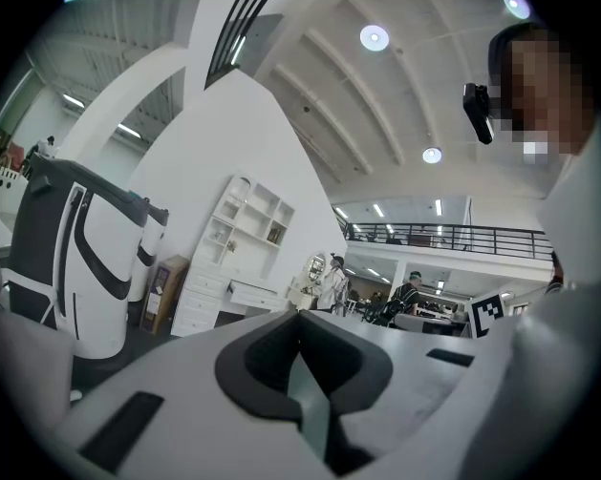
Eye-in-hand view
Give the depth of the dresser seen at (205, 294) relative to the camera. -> approximately 116 centimeters
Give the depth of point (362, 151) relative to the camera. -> approximately 538 centimeters
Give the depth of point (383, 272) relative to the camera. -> approximately 626 centimeters
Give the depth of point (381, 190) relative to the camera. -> approximately 554 centimeters
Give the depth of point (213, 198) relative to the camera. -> approximately 163 centimeters
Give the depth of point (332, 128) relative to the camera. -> approximately 471 centimeters
